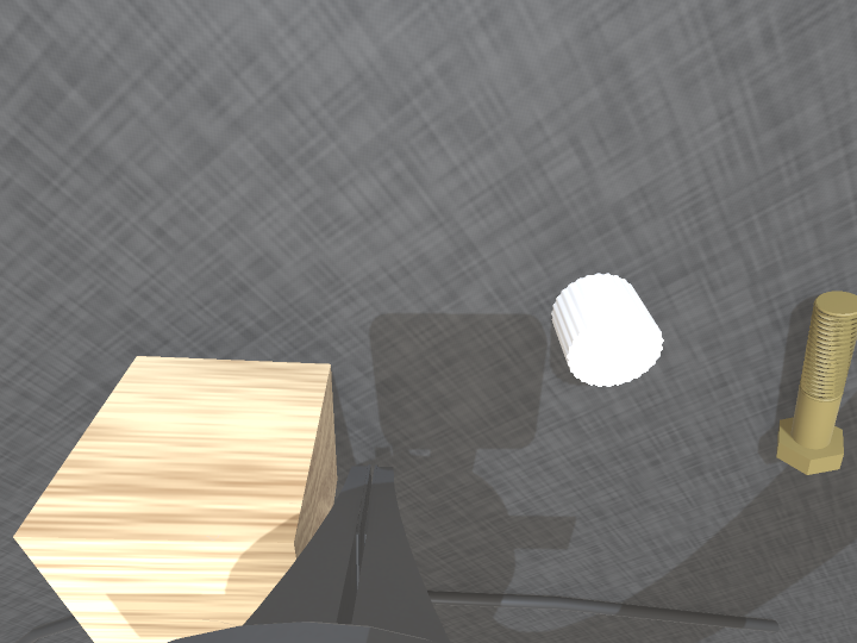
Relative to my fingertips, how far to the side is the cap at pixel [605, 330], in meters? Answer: 0.054 meters to the right
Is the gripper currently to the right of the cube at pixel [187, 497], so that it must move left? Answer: Yes
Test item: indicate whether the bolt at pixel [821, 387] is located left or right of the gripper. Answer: Right
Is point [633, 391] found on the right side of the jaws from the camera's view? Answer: Yes
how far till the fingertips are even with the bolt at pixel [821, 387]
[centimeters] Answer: About 1.1 centimeters
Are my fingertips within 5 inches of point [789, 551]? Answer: No
